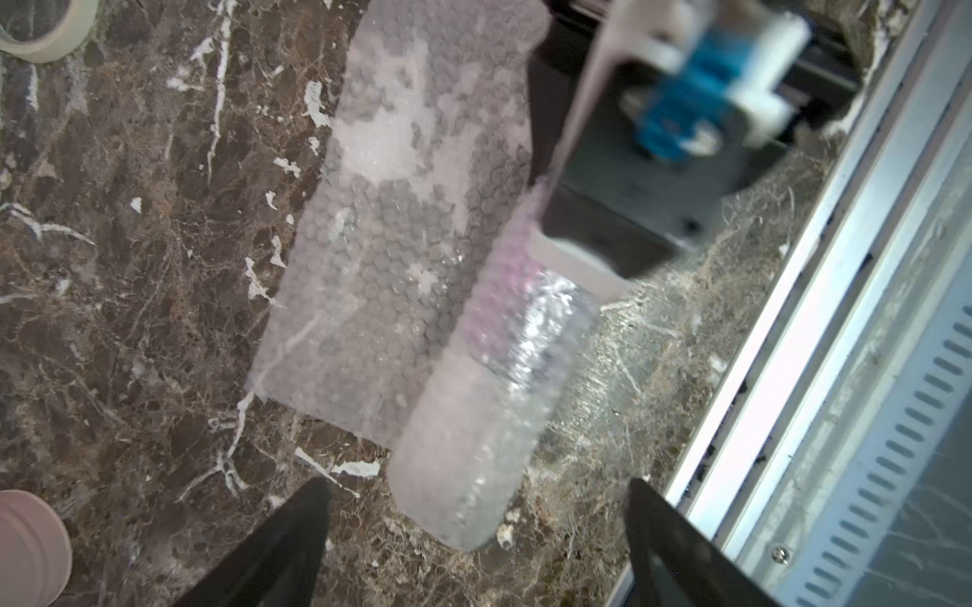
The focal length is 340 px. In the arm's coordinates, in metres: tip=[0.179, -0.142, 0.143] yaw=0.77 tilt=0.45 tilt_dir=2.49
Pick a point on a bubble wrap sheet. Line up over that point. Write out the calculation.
Bubble wrap sheet: pixel (427, 161)
Where the gripper would land: (490, 376)
Offset right in the picture ~ -0.041 m
Offset up in the picture ~ 0.136 m
Picture right, in the arm's axes = (cos(yaw), sin(yaw)) = (cos(0.77), sin(0.77)) = (0.718, 0.696)
Picture up, in the arm's axes = (-sin(yaw), cos(yaw)) = (-0.696, 0.718)
Move = offset right * picture right + offset up * picture up = -0.041 * (0.718, 0.696) + 0.136 * (-0.696, 0.718) = (-0.124, 0.069) m
New position = tip + move = (0.179, -0.142) + (-0.124, 0.069) = (0.055, -0.073) m
Length of the move = sqrt((-0.124)**2 + 0.069**2) = 0.142 m
Lined up before moving (within 0.02 m)? 0.142 >= 0.02, so no
